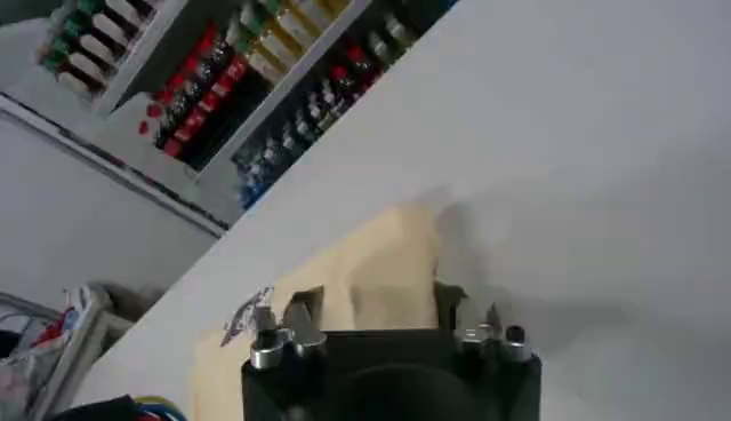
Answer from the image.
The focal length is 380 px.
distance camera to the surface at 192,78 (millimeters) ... 1055
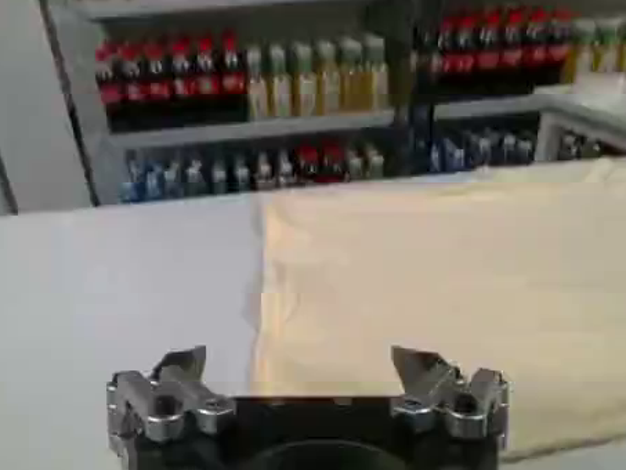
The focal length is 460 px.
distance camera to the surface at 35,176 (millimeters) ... 1917
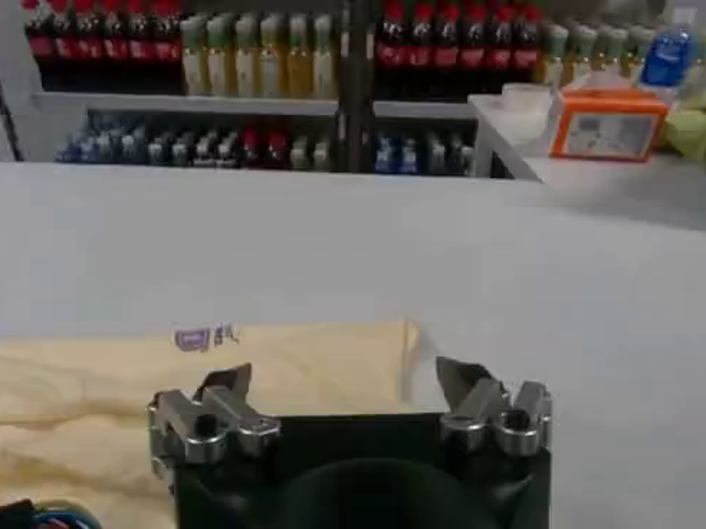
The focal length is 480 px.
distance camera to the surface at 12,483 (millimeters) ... 251
